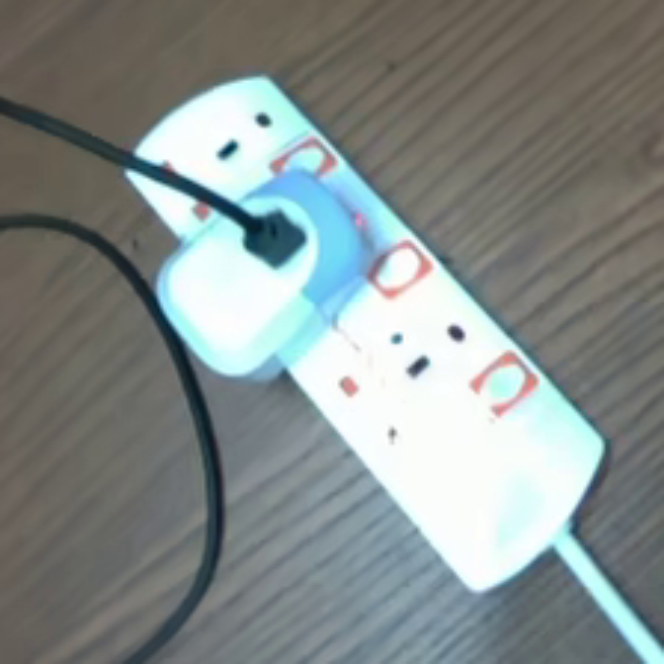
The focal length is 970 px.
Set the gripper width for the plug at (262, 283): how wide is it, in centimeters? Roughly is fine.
7 cm wide.
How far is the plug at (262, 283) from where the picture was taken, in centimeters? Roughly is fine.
That's 31 cm.
